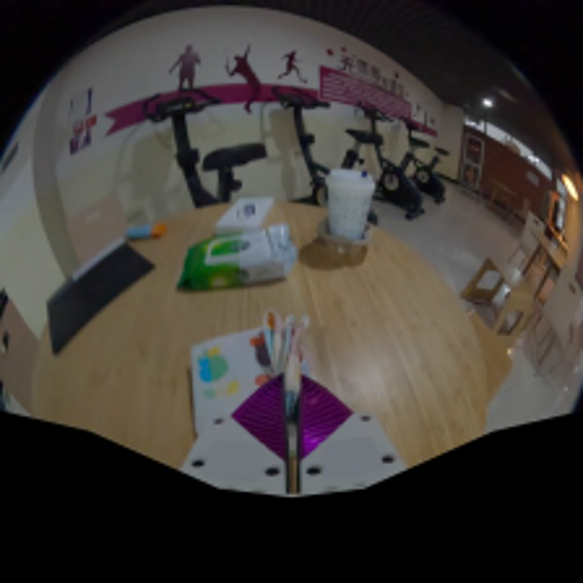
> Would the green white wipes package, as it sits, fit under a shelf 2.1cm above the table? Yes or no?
no
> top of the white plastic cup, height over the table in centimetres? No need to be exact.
Measured up from the table, the highest point of the white plastic cup is at 16cm.
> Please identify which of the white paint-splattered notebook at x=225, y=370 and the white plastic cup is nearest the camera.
The nearer to the camera, of the white paint-splattered notebook at x=225, y=370 and the white plastic cup, is the white paint-splattered notebook.
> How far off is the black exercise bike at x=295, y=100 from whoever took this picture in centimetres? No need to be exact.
Looking through the camera, the black exercise bike at x=295, y=100 is about 143cm away.
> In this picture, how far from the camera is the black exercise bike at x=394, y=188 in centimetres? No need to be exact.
The camera sees the black exercise bike at x=394, y=188 at a depth of 268cm.
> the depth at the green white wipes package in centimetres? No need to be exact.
The depth of the green white wipes package is 36cm.
